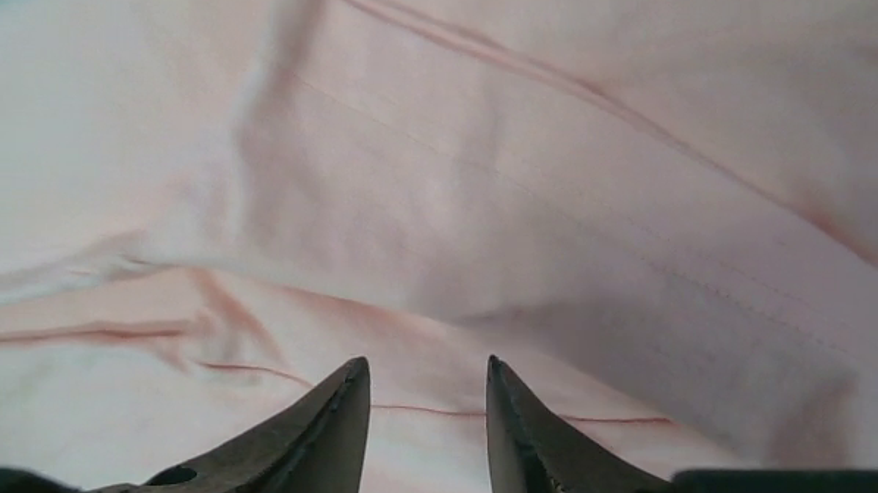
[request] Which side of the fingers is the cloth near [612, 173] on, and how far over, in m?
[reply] 0.050 meters to the right
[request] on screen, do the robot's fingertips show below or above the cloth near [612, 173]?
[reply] below
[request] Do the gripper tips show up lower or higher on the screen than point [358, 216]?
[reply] lower
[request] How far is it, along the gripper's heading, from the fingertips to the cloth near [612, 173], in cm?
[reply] 4.6 centimeters
